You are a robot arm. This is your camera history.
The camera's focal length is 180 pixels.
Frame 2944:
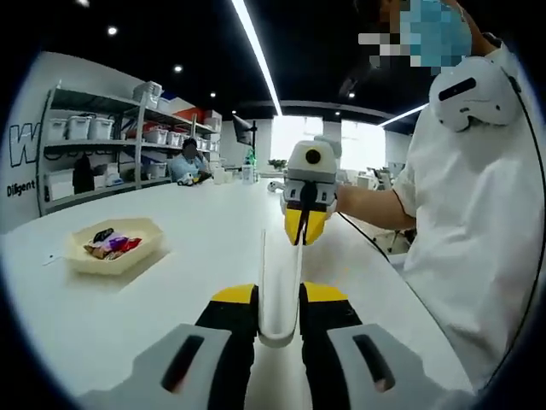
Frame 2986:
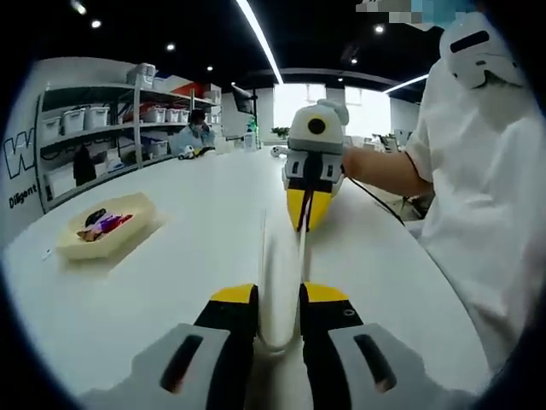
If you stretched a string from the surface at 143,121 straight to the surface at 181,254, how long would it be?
10.2 feet

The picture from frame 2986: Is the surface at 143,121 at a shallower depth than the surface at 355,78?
yes

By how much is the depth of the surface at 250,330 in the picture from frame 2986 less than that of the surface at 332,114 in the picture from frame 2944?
17.0 feet

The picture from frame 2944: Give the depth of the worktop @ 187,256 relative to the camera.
0.8 feet

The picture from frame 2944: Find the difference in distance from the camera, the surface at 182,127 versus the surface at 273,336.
10.4 feet

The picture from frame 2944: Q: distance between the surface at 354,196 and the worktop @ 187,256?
1.1 feet

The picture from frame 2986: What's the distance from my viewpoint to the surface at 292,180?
0.7 feet

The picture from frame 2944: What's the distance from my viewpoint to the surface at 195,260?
0.8 feet

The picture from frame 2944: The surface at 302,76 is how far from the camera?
10.4 feet

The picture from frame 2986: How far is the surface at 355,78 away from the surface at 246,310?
19.8 feet

